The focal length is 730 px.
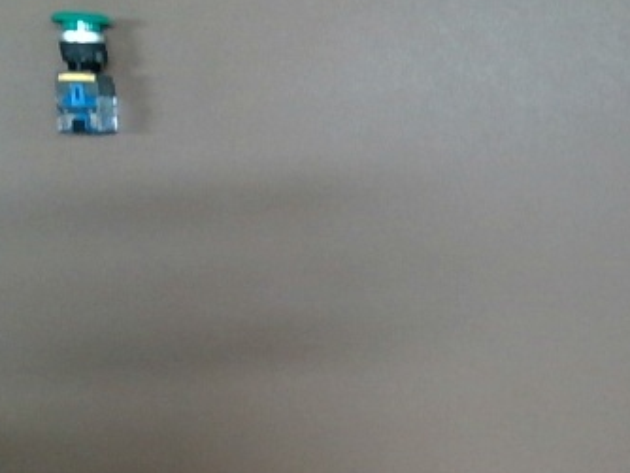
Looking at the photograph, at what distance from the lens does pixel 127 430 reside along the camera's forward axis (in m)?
0.591

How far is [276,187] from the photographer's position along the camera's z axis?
1.816 ft

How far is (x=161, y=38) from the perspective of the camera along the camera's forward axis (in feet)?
1.784

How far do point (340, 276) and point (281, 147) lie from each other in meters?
0.105

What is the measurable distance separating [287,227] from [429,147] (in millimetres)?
121

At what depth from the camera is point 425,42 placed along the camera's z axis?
0.530 meters

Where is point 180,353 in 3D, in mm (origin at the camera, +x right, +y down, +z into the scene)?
(-105, 92, 579)

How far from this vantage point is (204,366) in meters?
0.579

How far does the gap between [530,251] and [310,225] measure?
0.554 feet

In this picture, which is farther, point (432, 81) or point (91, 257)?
point (91, 257)

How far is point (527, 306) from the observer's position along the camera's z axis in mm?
552

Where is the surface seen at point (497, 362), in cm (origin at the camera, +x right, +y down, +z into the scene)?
(14.4, 10.0, 56.1)

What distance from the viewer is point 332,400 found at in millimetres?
576

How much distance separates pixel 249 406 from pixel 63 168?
228mm

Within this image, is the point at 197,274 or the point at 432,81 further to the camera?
the point at 197,274

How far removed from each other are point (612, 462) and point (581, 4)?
35.8 centimetres

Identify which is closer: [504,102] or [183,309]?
[504,102]

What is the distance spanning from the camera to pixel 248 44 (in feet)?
1.771

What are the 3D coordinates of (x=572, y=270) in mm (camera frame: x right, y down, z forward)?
(198, 26, 546)

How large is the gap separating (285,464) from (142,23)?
35.2cm

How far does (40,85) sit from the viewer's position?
555mm
